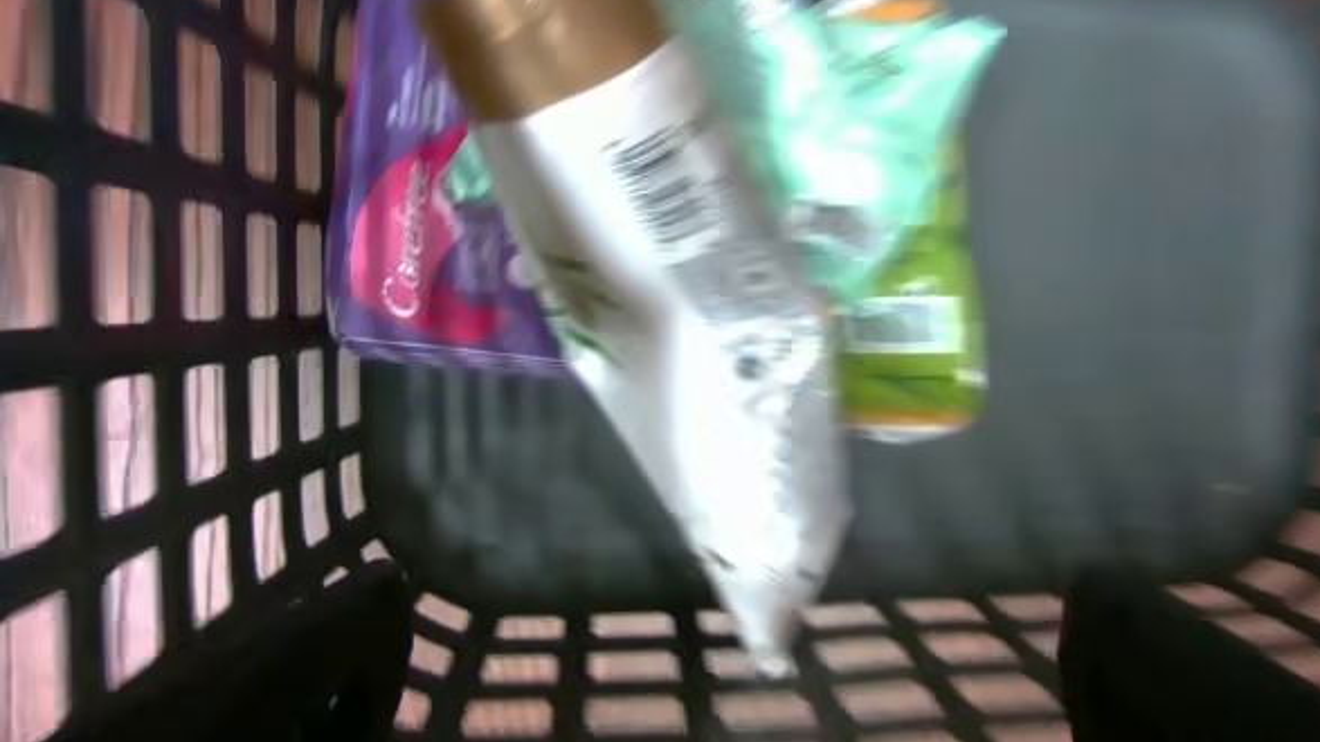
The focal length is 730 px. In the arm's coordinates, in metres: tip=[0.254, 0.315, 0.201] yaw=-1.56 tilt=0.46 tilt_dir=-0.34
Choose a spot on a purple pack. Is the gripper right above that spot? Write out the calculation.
Purple pack: pixel (432, 300)
Going straight down, the gripper lands at: (653, 458)
Gap right in the image ≈ -0.060 m
Gap up in the image ≈ 0.042 m
Image right, in the arm's axes = (cos(yaw), sin(yaw)) = (cos(-1.56), sin(-1.56)) = (0.011, -1.000)
Image up, in the arm's axes = (-sin(yaw), cos(yaw)) = (1.000, 0.011)
Move = gap right × image right + gap up × image up = -0.060 × (0.011, -1.000) + 0.042 × (1.000, 0.011) = (0.041, 0.060) m
New position = tip + move = (0.254, 0.315) + (0.041, 0.060) = (0.295, 0.375) m
Length of the move = √(0.041² + 0.060²) = 0.073 m
Lined up (within 0.02 m)? 0.073 ≥ 0.02, so no
